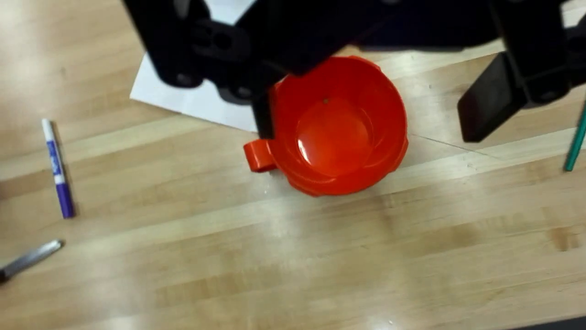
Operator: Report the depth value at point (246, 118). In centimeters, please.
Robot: 30.8
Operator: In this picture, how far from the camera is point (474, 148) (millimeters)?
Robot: 289
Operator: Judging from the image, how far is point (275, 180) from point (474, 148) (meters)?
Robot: 0.175
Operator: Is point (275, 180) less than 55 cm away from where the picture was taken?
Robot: Yes.
